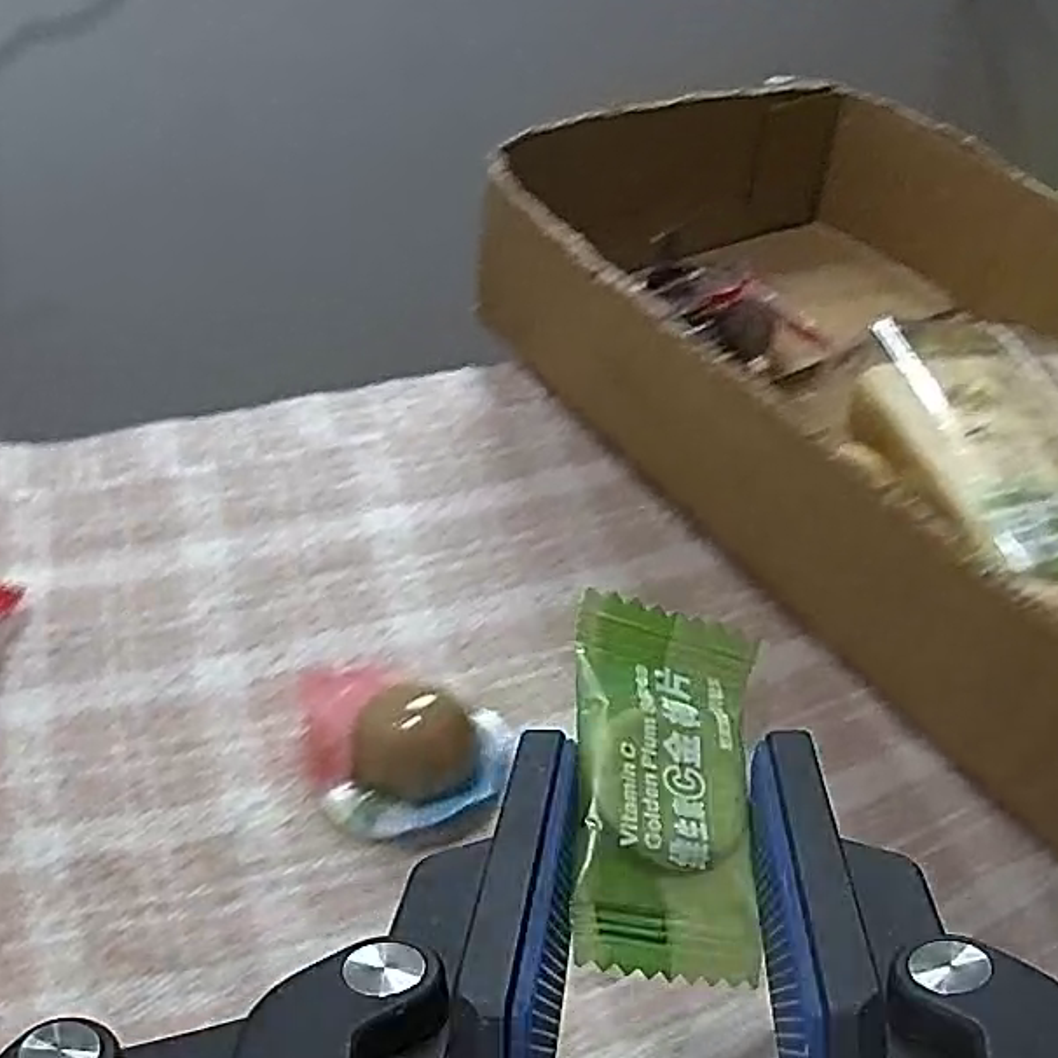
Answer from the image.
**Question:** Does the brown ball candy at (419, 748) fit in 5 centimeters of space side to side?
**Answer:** yes

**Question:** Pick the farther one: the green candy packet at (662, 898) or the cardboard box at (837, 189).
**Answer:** the cardboard box

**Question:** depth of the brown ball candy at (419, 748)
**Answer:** about 207 millimeters

